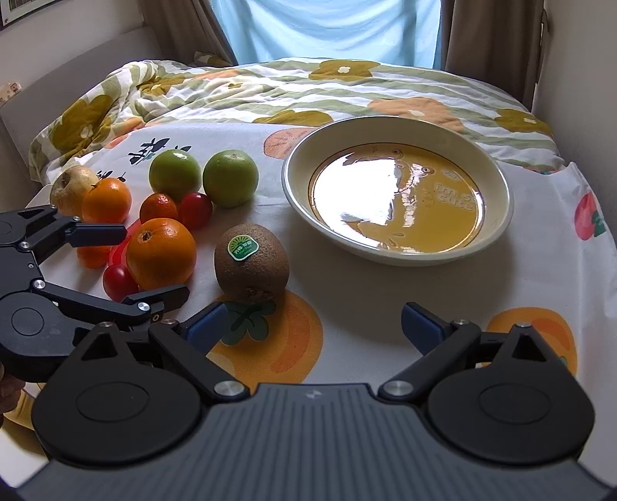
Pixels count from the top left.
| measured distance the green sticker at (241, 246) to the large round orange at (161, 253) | 0.060 m |
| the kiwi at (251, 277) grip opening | 0.048 m |
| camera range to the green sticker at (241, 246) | 0.181 m |
